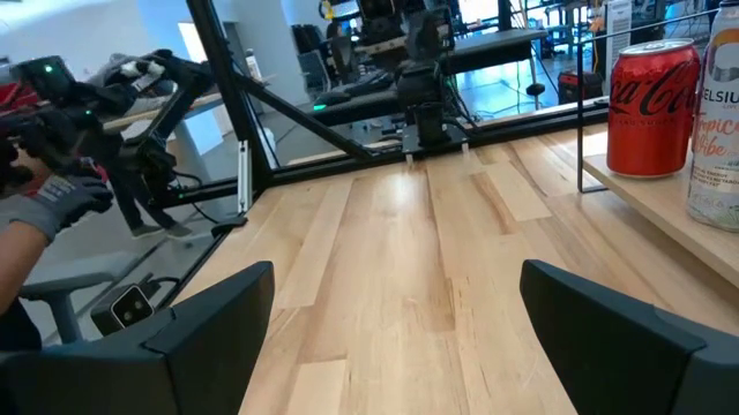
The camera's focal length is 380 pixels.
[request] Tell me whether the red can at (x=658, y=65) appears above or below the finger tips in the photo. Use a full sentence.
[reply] The red can at (x=658, y=65) appears above the finger tips in the photo.
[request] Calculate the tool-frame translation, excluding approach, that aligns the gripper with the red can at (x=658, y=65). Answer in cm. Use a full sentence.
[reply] The sideways and vertical offset from the gripper's axis to the red can at (x=658, y=65) is 24.2 cm right and 6.0 cm up.
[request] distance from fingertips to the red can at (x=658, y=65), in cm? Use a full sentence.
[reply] Right now, the red can at (x=658, y=65) is 35.2 cm from the gripper tips.
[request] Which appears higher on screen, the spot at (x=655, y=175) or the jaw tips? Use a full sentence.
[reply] In the shot, the spot at (x=655, y=175) appears higher than the jaw tips.
